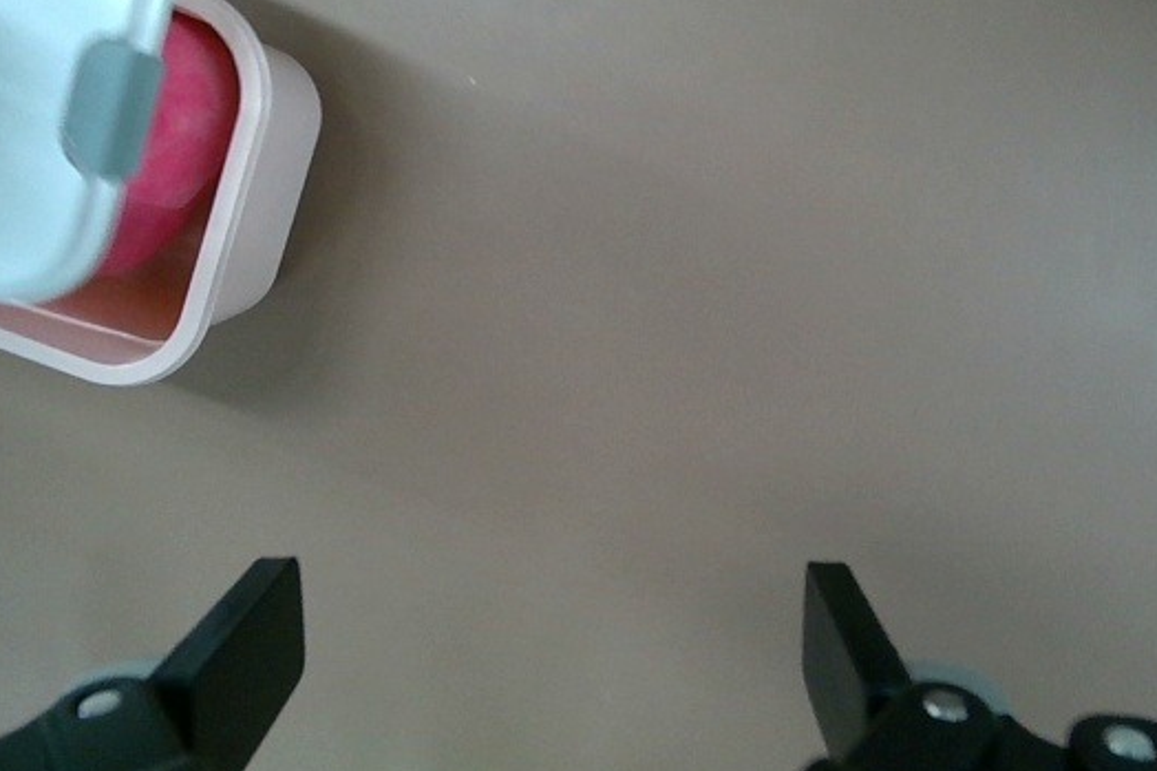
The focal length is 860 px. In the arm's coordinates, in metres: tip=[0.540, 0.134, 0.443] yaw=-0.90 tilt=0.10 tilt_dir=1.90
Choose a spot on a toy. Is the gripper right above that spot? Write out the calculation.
Toy: at (171, 149)
Going straight down, the gripper lands at: (658, 309)
Gap right in the picture ≈ -0.248 m
Gap up in the picture ≈ 0.105 m
Picture right, in the arm's axes = (cos(yaw), sin(yaw)) = (cos(-0.90), sin(-0.90)) = (0.622, -0.783)
Picture up, in the arm's axes = (-sin(yaw), cos(yaw)) = (0.783, 0.622)
Move = gap right * picture right + gap up * picture up = -0.248 * (0.622, -0.783) + 0.105 * (0.783, 0.622) = (-0.072, 0.259) m
New position = tip + move = (0.540, 0.134) + (-0.072, 0.259) = (0.468, 0.393) m
Length of the move = sqrt((-0.072)^2 + 0.259^2) = 0.269 m
Lined up (within 0.02 m)? 0.269 >= 0.02, so no
